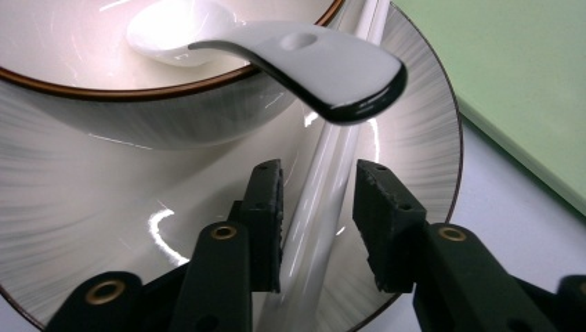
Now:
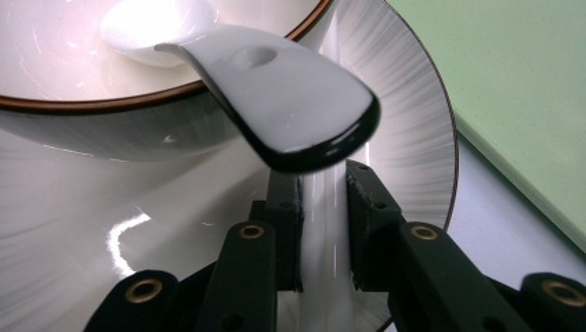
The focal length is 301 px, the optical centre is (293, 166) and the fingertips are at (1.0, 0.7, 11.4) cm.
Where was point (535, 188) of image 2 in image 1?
[534, 159]
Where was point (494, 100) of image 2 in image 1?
[490, 81]
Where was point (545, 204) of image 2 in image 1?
[544, 172]
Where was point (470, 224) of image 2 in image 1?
[476, 196]
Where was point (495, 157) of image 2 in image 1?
[495, 132]
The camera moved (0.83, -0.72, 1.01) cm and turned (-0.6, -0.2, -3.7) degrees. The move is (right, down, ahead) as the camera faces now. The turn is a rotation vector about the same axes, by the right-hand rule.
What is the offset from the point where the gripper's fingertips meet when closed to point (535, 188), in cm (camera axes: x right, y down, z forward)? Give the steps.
Same point in image 1: (534, 159)
Lens distortion: small
With the camera's turn undone = (534, 159) rotated by (0.6, 0.2, 3.7) degrees = (536, 171)
Disparity in y = 171 - 188 = -17 px
Pixels from centre = 171 - 166 = 5 px
Depth = (focal length · move down - pixels from centre · move ahead) / disparity = (301 · (-0.72) - 5 · 1.01) / (-17) = (-216.72 - 5.05) / (-17) = -221.77 / (-17) = 13.0 cm
Right of the camera ≈ 10.6 cm
Down from the camera ≈ 1.0 cm
From the fingertips = (right, down, depth) - fingertips = (10.6, 1.0, 13.0) - (1.0, 0.7, 11.4) = (9.6, 0.3, 1.6) cm
Would the fingertips close on that exact spot? no
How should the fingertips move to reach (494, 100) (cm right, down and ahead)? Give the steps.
Same point in image 1: (490, 81)
Lens distortion: small, but there's too little parallax to triangulate reliably
Estimated depth ≈ 15.4 cm
Right of the camera = (x - centre x) · depth / focal length = (494 - 293) · 15.4 / 301 = 10.3 cm
Down from the camera = (y - centre y) · depth / focal length = (100 - 166) · 15.4 / 301 = -3.4 cm
From the fingertips = (right, down, depth) - fingertips = (10.3, -3.4, 15.4) - (1.0, 0.7, 11.4) = (9.3, -4.1, 4.0) cm
Would the fingertips close on that exact spot? no
